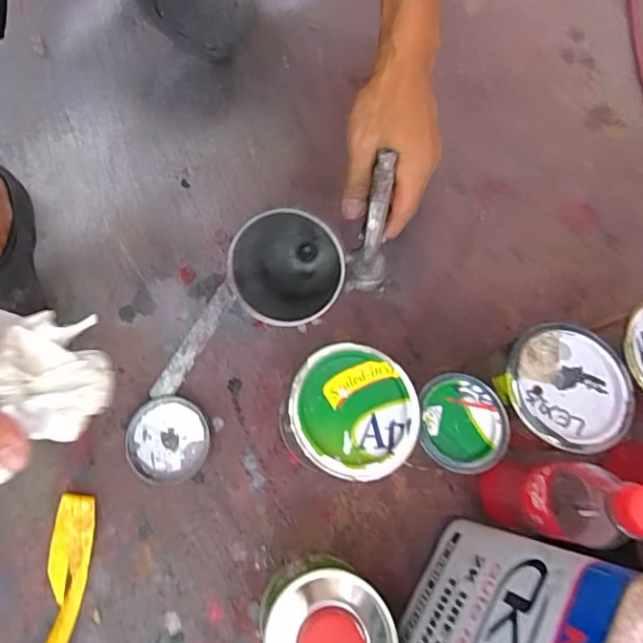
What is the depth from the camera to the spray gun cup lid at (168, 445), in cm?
50.2
